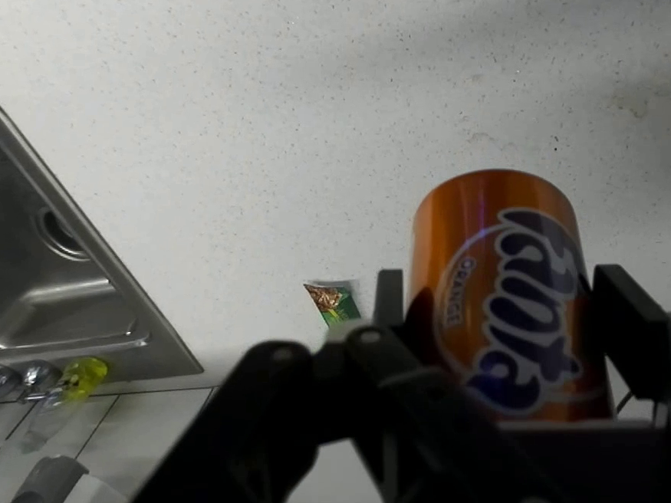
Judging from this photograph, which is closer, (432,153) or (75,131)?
(432,153)

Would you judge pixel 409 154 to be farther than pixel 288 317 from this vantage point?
No

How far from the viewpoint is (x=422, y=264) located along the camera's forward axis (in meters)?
0.158

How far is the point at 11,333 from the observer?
3.289 feet

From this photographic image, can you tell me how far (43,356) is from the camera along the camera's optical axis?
0.953 metres

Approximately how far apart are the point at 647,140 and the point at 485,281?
0.435 m

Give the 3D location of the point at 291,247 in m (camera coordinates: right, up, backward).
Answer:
(-0.051, 0.005, -0.685)

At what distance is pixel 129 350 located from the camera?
0.902 m

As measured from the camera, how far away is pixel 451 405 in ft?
0.304

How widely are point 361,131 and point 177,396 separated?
0.572 meters

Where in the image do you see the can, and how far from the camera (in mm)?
(503, 294), 137 mm

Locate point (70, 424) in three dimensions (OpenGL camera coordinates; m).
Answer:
(-0.420, -0.277, -0.957)

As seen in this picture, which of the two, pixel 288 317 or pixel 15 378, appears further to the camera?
pixel 15 378

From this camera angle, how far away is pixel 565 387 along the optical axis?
0.123 m

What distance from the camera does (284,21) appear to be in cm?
51.5

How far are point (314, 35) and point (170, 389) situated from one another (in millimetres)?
643

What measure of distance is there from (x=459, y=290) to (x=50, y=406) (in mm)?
1013

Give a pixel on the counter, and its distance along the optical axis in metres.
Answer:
(246, 160), 0.624 metres

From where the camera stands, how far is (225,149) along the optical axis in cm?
62.2
